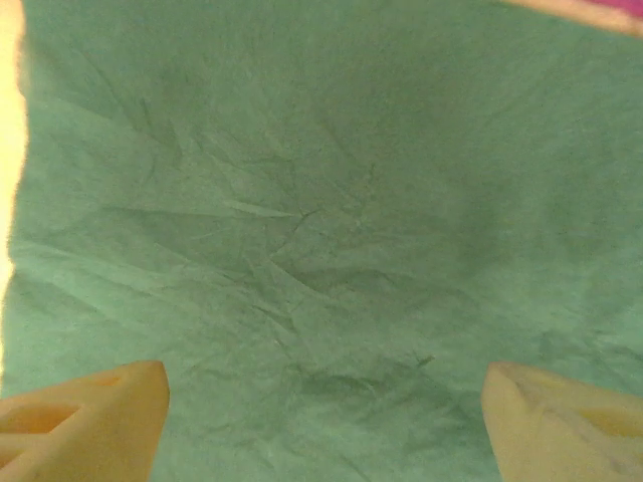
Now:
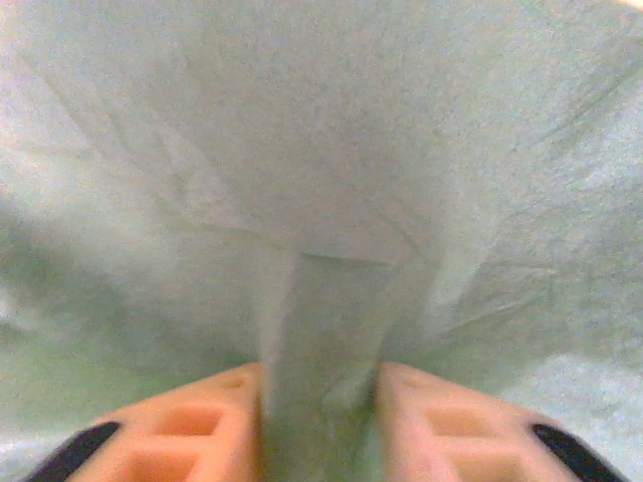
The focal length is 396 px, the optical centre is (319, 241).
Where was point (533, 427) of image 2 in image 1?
on the gripper
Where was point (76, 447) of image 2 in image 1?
on the gripper
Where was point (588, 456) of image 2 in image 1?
on the gripper
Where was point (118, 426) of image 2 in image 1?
on the gripper
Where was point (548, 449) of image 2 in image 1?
on the gripper
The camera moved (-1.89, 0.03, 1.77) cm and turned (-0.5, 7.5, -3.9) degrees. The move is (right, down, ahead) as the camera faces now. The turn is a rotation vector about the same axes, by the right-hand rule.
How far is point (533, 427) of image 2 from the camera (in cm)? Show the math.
In image 1: it moves with the camera, so can't triangulate
Estimated depth: about 6.3 cm
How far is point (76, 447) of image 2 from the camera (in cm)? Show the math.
In image 1: it moves with the camera, so can't triangulate
Estimated depth: about 5.8 cm
